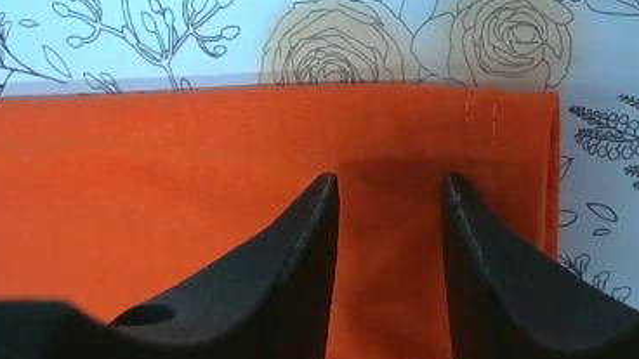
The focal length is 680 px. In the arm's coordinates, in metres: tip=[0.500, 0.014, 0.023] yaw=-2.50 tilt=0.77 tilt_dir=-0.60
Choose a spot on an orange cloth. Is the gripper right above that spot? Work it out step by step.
Orange cloth: at (91, 202)
Where the gripper would land: (400, 179)
Offset right in the image ~ -0.090 m
Offset up in the image ~ -0.014 m
Image right, in the arm's axes = (cos(yaw), sin(yaw)) = (cos(-2.50), sin(-2.50)) = (-0.801, -0.598)
Image up, in the arm's axes = (-sin(yaw), cos(yaw)) = (0.598, -0.801)
Move = offset right * image right + offset up * image up = -0.090 * (-0.801, -0.598) + (-0.014) * (0.598, -0.801) = (0.064, 0.065) m
Target = tip + move = (0.500, 0.014) + (0.064, 0.065) = (0.564, 0.079) m
Distance to move = sqrt(0.064**2 + 0.065**2) = 0.091 m
Lined up (within 0.02 m)? 0.091 >= 0.02, so no
